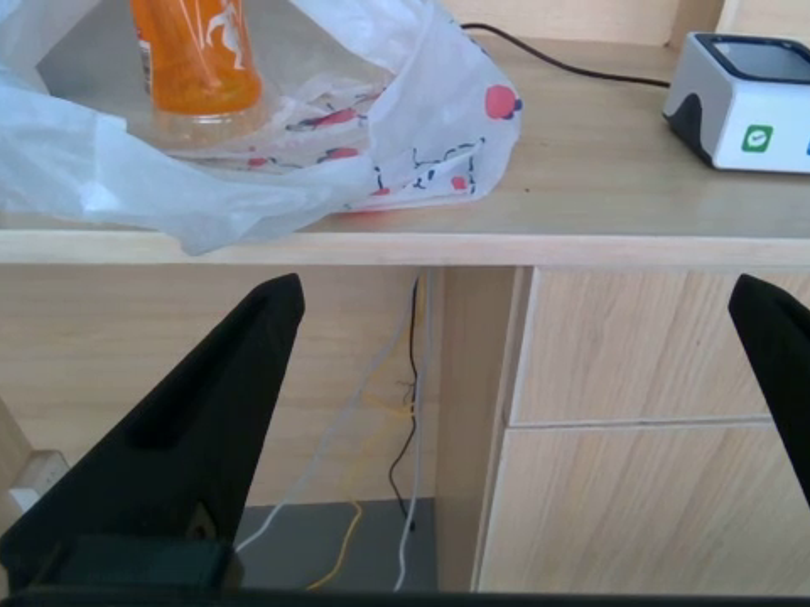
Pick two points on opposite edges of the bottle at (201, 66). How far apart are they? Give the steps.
True size ≈ 6.3 cm
Opposite edges: (147, 77), (252, 56)
Apparent size = √((252 − 147)² + (77 − 56)²) = 107 px
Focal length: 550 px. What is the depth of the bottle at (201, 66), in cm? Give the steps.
Depth = focal length × true size ÷ apparent size = 550 × 6.3 ÷ 107 = 32.4 cm
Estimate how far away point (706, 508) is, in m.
0.49
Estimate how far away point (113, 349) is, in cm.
85.7
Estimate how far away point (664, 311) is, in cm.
33.1
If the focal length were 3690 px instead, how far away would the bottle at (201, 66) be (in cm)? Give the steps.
Depth = focal length × true size ÷ apparent size = 3690 × 6.3 ÷ 107 = 217.3 cm
